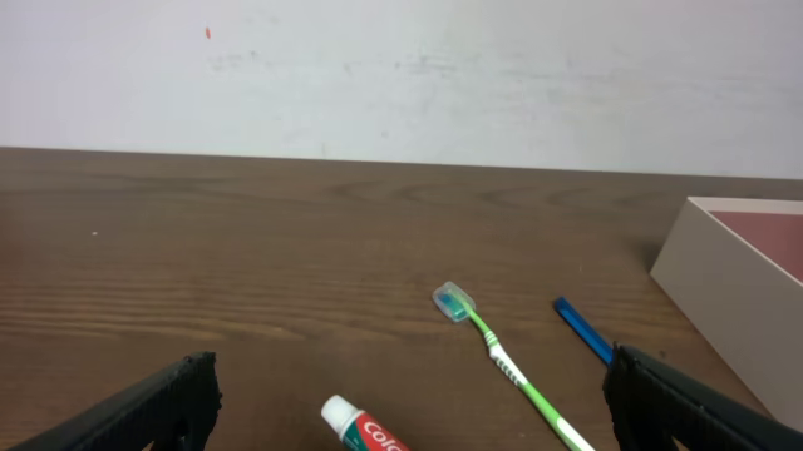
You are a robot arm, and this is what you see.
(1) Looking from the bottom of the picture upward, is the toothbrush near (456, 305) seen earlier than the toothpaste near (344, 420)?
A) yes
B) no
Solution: B)
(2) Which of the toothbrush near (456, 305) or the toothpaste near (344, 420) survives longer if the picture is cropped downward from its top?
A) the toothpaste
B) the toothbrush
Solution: A)
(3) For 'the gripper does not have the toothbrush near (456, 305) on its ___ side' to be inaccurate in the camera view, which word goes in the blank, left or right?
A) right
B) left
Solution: A)
